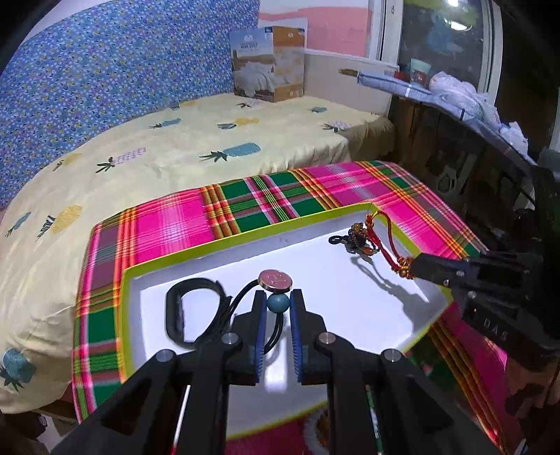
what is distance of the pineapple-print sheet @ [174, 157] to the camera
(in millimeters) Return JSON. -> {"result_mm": 546}
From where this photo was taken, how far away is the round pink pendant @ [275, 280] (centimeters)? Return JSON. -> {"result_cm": 12.5}
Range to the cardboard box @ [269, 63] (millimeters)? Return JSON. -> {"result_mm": 922}
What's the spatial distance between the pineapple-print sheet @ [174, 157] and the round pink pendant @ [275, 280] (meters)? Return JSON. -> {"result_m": 0.580}
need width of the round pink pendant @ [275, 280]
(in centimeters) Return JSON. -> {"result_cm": 2.1}
